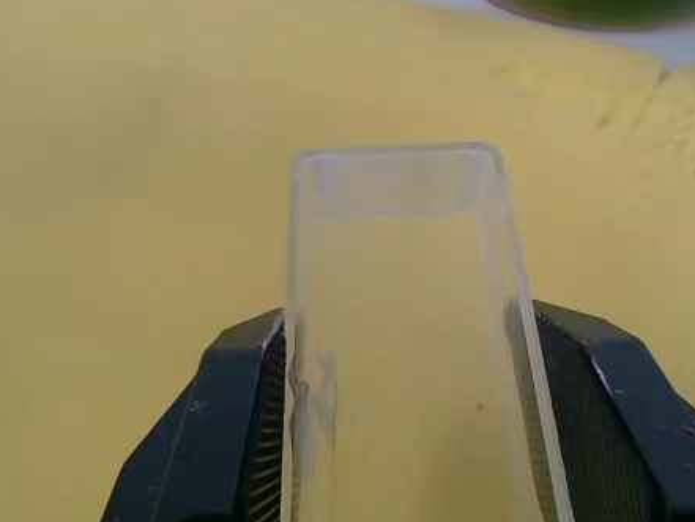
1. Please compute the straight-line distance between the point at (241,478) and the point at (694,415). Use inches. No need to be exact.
2 inches
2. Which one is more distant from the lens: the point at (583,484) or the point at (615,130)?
The point at (615,130)
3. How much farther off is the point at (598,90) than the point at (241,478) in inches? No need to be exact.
6 inches
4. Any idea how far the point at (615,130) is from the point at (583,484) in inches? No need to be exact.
6 inches
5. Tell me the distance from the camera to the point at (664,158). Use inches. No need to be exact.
8 inches
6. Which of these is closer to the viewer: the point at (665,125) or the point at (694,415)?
The point at (694,415)
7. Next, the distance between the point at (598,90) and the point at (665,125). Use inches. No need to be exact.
1 inch
